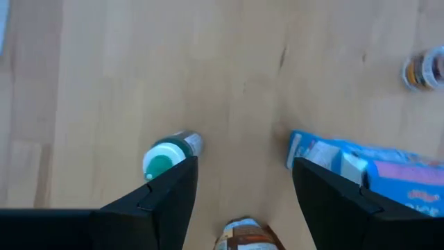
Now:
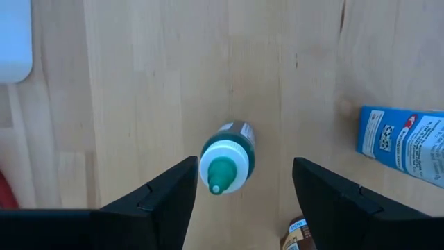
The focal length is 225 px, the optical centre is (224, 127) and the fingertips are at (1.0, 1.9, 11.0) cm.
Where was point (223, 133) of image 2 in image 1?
[169, 137]
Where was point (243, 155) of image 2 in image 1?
[180, 156]
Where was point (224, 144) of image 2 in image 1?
[167, 145]
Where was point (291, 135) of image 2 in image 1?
[234, 146]
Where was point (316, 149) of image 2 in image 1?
[253, 161]
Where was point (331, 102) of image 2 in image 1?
[269, 124]
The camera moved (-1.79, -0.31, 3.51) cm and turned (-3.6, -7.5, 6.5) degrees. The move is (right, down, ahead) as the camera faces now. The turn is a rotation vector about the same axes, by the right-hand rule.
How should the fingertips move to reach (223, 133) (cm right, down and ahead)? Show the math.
Match in image 1: (169, 137)
Lens distortion: small
With the camera's turn undone = (169, 137) rotated by (3.6, 7.5, -6.5) degrees = (200, 127)
Disparity in x = 200 − 223 = -23 px
Pixels from centre = 200 − 224 = -24 px
Depth = (focal length × move right − pixels from centre × move ahead) / disparity = (225 × (-1.79) − (-24) × 3.51) / (-23) = (-402.75 − (-84.24)) / (-23) = -318.51 / (-23) = 13.8 cm
Right of the camera = (x − centre x) × depth / focal length = (223 − 224) × 13.8 / 225 = -0.1 cm
Down from the camera = (y − centre y) × depth / focal length = (133 − 127) × 13.8 / 225 = 0.4 cm
Offset = (right, down, depth) − fingertips = (-0.1, 0.4, 13.8) − (1.0, 1.9, 11.0) = (-1.1, -1.5, 2.8) cm
Would closing now pinch that exact spot? no
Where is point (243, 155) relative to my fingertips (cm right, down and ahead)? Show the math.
Match in image 1: (180, 156)
Lens distortion: small
With the camera's turn undone = (180, 156) rotated by (3.6, 7.5, -6.5) degrees = (213, 144)
Disparity in x = 213 − 243 = -30 px
Pixels from centre = 213 − 224 = -11 px
Depth = (focal length × move right − pixels from centre × move ahead) / disparity = (225 × (-1.79) − (-11) × 3.51) / (-30) = (-402.75 − (-38.61)) / (-30) = -364.14 / (-30) = 12.1 cm
Right of the camera = (x − centre x) × depth / focal length = (243 − 224) × 12.1 / 225 = 1.0 cm
Down from the camera = (y − centre y) × depth / focal length = (155 − 127) × 12.1 / 225 = 1.5 cm
Offset = (right, down, depth) − fingertips = (1.0, 1.5, 12.1) − (1.0, 1.9, 11.0) = (0.0, -0.4, 1.1) cm
Would closing now pinch that exact spot? maybe
